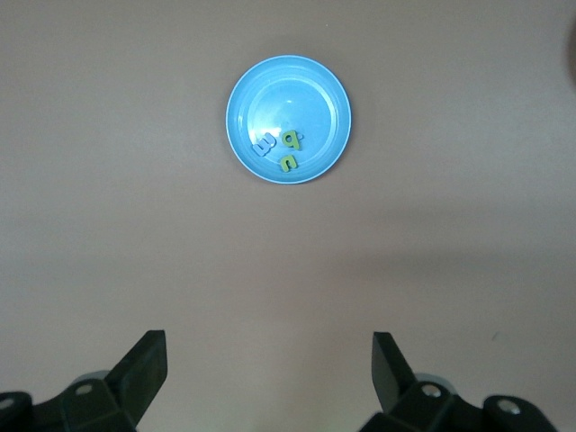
- the blue plate width estimate: 20 centimetres.
